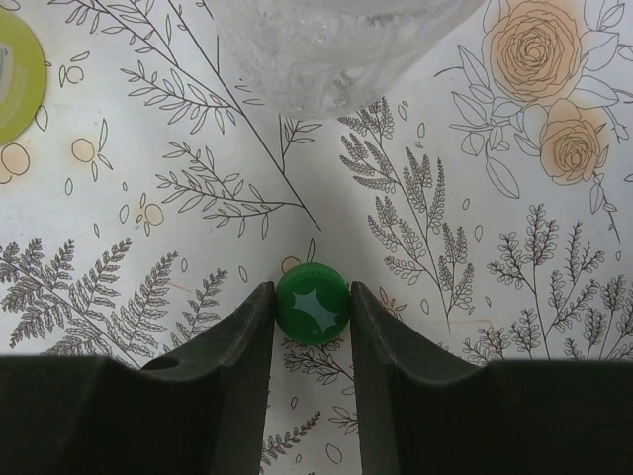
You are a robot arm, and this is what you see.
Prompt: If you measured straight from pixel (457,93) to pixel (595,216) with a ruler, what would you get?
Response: About 7.9 cm

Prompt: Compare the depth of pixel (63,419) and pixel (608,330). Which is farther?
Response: Pixel (608,330)

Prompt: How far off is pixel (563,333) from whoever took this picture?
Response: About 16.7 cm

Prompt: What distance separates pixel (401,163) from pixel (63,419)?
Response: About 13.9 cm

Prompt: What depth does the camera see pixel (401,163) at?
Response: About 15.2 cm

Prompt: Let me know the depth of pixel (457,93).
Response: About 15.0 cm

